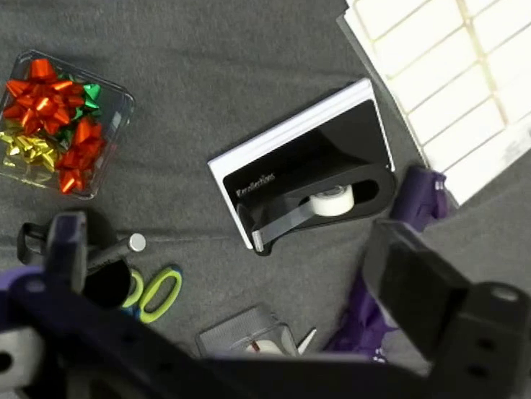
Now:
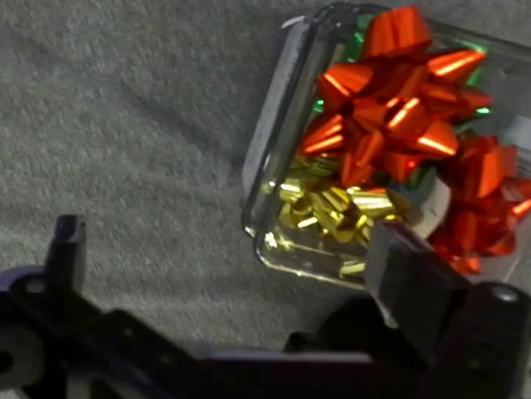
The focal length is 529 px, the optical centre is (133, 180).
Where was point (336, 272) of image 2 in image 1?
[36, 181]
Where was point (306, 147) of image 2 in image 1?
[8, 114]
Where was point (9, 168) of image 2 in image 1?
out of view
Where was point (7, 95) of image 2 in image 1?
out of view
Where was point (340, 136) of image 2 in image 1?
[18, 110]
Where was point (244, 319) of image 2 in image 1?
[6, 219]
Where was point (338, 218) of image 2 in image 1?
[24, 149]
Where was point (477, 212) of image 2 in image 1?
[77, 148]
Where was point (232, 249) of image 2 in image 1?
out of view
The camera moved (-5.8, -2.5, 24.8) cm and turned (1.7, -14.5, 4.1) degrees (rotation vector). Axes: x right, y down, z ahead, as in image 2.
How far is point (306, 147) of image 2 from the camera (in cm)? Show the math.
In image 1: (8, 114)
Lens distortion: small
Without the rotation = (8, 114) rotated by (-1.7, 14.5, -4.1) degrees = (141, 136)
Parallax in x = 141 - 306 = -165 px
Pixels from centre = 141 - 133 = 8 px
Depth = (focal length * move right - pixels from centre * move ahead) / parallax = (529 * (-5.8) - 8 * 24.8) / (-165) = (-3068.2 - 198.4) / (-165) = -3266.6 / (-165) = 19.8 cm
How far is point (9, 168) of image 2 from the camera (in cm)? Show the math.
In image 1: out of view, so can't triangulate
Depth ≈ 30.6 cm
